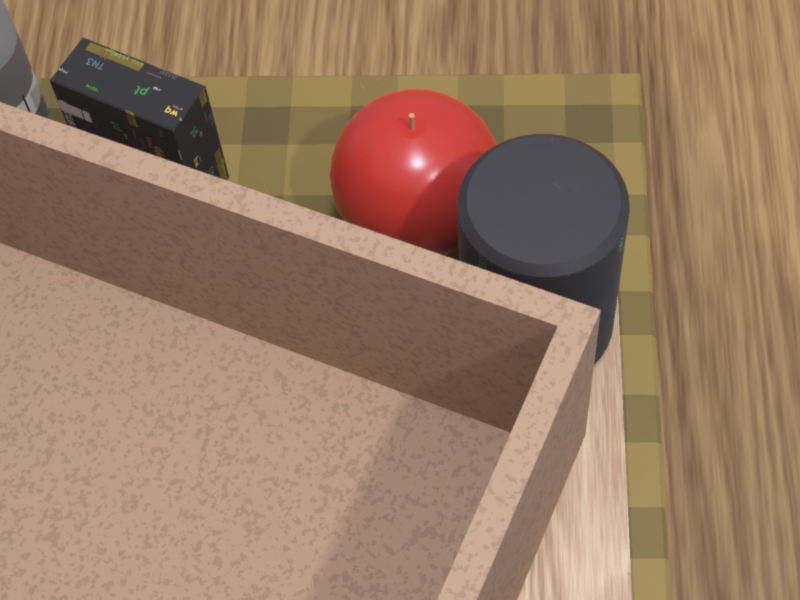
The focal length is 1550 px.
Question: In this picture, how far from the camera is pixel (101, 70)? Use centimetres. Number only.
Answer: 75.3

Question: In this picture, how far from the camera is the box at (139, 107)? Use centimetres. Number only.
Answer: 74.1

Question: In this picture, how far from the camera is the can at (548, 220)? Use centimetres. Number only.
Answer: 66.0

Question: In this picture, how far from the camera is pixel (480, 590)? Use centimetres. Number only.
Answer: 57.0

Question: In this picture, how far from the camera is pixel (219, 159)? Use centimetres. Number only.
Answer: 79.3

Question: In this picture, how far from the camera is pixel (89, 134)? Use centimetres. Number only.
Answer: 68.3

